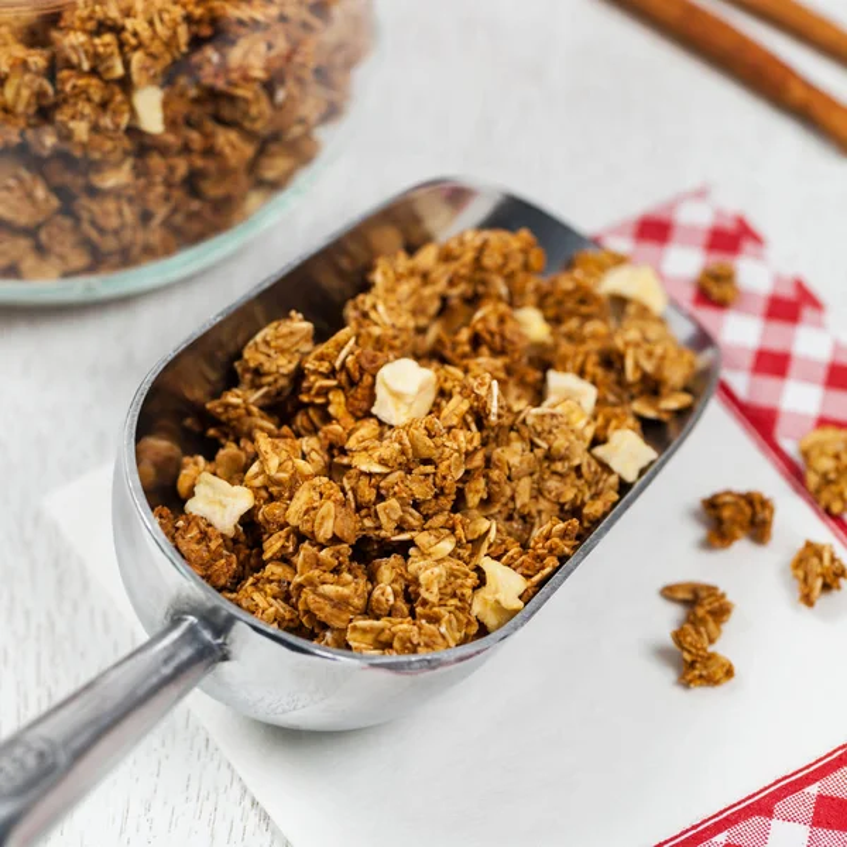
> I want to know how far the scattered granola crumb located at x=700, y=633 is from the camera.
The z-distance from the camera to the scattered granola crumb located at x=700, y=633 is 42.7 cm.
